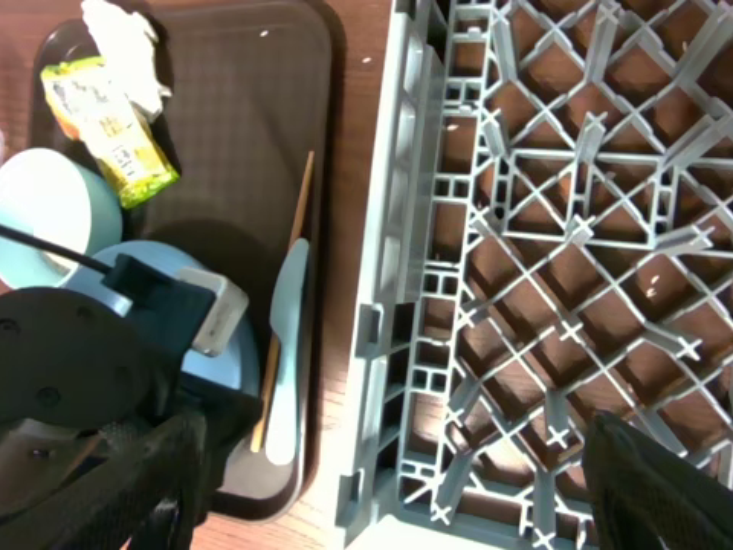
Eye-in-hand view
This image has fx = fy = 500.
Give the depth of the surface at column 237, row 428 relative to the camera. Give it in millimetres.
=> 292 millimetres
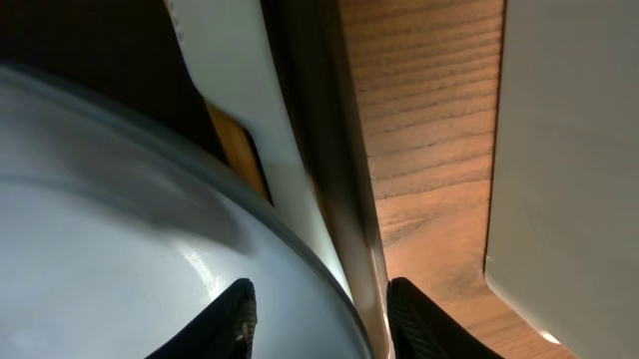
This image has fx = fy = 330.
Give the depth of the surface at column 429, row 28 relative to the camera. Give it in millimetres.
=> 95 millimetres
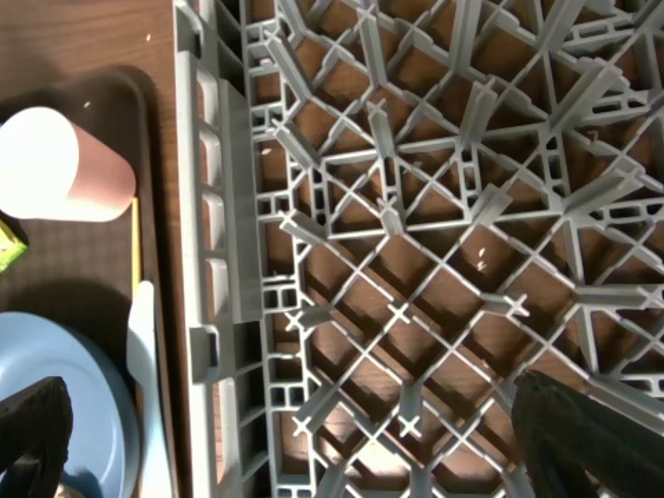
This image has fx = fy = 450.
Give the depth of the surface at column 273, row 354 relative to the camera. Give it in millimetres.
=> 311 millimetres
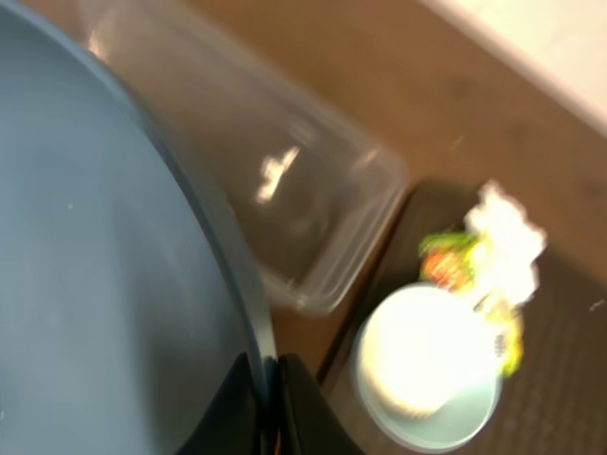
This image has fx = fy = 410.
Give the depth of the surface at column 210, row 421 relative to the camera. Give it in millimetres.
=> 62 millimetres
